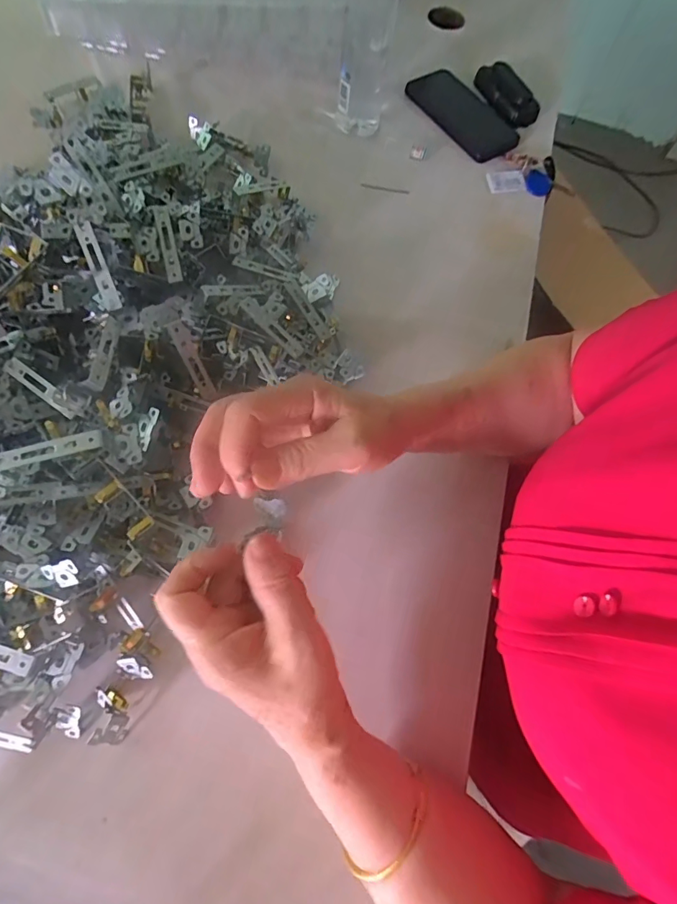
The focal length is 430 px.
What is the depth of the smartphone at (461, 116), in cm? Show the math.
Opposite edges: (422, 76), (505, 154)
True size across the line of sight ≈ 15.4 cm
Apparent size = sqrt((505 - 422)^2 + (154 - 76)^2) = 114 px
Distance from the camera = focal length * true size / apparent size = 430 * 15.4 / 114 = 58.1 cm
